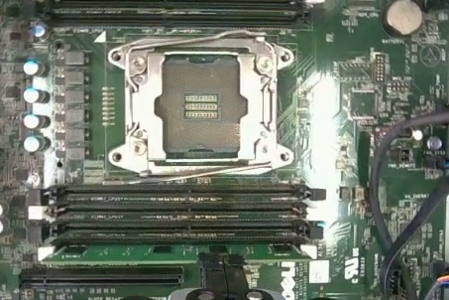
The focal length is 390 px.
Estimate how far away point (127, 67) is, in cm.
21.4
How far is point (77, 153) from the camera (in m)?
0.213
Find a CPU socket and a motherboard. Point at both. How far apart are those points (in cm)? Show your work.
CPU socket: pixel (201, 96), depth ~ 21.8 cm
Motherboard: pixel (170, 106), depth ~ 21.7 cm
Difference in the image plane ~ 1.8 cm
Depth difference = 21.8 - 21.7 = 0.1 cm
Total distance = sqrt(difference in the image plane**2 + depth difference**2) = sqrt(1.8**2 + 0.1**2) = 1.8 cm
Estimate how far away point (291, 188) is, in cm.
22.0
